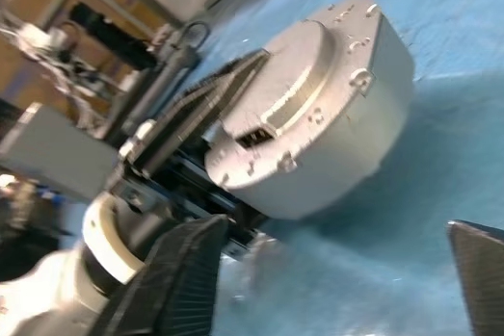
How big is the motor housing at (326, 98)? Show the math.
Real size ≈ 7.9 cm
Edge pixels: (256, 209), (381, 12)
Size in pixels = √((381 - 256)² + (209 - 12)²) = 233 px
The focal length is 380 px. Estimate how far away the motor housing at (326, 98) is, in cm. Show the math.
Distance from the camera = focal length × real size / size in pixels = 380 × 7.9 / 233 = 12.9 cm
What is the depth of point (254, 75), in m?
0.152
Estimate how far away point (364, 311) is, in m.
0.153
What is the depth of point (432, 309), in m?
0.132
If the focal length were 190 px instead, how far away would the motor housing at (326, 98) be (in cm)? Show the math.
Distance from the camera = focal length × real size / size in pixels = 190 × 7.9 / 233 = 6.4 cm
